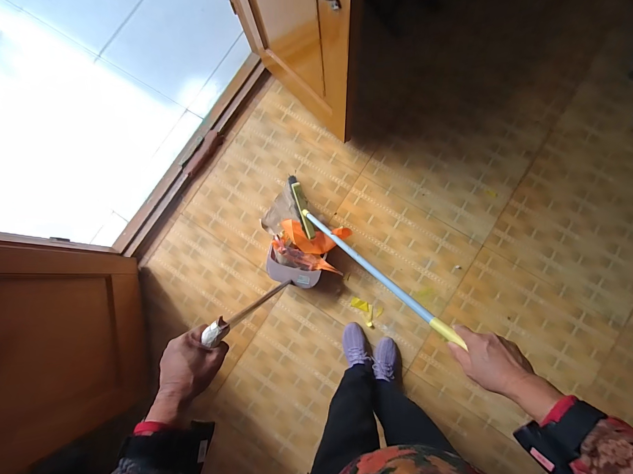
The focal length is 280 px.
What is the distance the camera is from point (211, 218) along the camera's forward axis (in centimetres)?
134.0

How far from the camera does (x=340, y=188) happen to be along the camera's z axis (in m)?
1.31

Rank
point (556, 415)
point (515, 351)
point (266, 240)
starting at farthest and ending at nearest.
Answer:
1. point (266, 240)
2. point (515, 351)
3. point (556, 415)

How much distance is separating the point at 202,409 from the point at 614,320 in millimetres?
1815

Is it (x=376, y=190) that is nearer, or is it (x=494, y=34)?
(x=376, y=190)

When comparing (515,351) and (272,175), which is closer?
(515,351)

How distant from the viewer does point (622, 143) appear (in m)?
1.26

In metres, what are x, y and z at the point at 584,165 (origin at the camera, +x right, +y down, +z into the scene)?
(1.208, -0.324, 1.263)

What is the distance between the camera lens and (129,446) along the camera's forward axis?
1.072 feet

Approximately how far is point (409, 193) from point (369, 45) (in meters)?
0.79

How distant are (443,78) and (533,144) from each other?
53.4cm

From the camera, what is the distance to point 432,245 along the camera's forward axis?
1.25 metres

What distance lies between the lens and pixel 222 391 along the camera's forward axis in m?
1.27

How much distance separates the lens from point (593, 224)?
4.025 ft

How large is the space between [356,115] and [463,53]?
671 millimetres

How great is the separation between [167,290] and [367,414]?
1.05 m

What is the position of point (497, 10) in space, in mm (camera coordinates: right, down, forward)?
(934, -1170, 1442)

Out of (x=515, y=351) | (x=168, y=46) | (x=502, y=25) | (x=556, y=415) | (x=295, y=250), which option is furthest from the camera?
(x=168, y=46)

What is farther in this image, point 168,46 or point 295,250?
point 168,46

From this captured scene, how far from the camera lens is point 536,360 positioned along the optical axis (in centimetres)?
119.0

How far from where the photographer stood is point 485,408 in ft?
3.67

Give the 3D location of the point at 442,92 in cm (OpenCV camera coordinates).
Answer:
(62.9, -71.9, 139.2)

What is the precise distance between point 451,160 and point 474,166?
0.345 feet
